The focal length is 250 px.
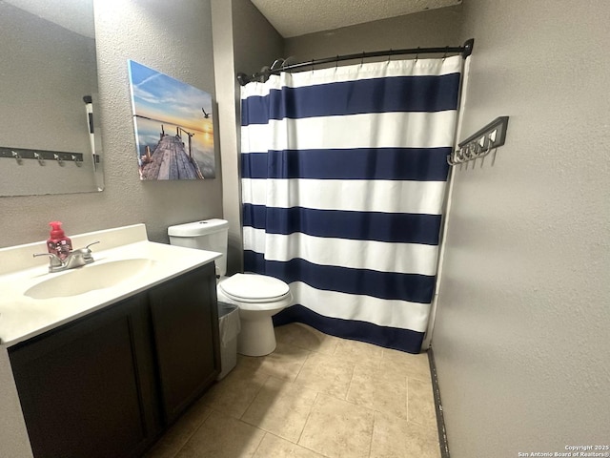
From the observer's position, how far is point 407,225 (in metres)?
1.54

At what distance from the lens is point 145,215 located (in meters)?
1.39

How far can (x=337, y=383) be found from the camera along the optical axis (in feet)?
4.67

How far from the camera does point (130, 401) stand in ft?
2.82

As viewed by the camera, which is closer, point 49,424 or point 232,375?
point 49,424

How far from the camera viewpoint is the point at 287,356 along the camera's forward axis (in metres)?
1.63

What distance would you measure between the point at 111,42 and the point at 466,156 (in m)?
1.73

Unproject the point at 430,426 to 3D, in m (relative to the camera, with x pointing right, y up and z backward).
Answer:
(0.61, -0.95, -1.19)

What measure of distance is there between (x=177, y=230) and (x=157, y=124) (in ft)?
1.98

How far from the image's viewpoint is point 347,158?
1580 mm

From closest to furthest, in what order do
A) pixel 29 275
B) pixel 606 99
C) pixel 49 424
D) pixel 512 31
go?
pixel 606 99
pixel 49 424
pixel 512 31
pixel 29 275

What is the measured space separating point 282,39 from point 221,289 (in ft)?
7.43

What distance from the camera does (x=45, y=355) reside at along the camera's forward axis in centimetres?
63

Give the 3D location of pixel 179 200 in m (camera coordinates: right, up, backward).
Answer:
(-0.81, 0.18, -1.58)

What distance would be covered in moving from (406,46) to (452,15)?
33 cm

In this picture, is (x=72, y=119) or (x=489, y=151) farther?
(x=72, y=119)

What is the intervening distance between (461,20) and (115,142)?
7.59ft

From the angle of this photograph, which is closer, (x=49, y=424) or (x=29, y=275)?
(x=49, y=424)

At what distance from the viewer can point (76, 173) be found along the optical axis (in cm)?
108

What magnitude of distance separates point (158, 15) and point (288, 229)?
4.69 feet

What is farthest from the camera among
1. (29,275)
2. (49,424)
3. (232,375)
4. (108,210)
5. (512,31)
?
(232,375)

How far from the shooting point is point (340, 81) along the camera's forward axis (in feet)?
5.00

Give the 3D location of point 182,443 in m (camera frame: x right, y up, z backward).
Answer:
(-0.54, -0.95, -1.09)
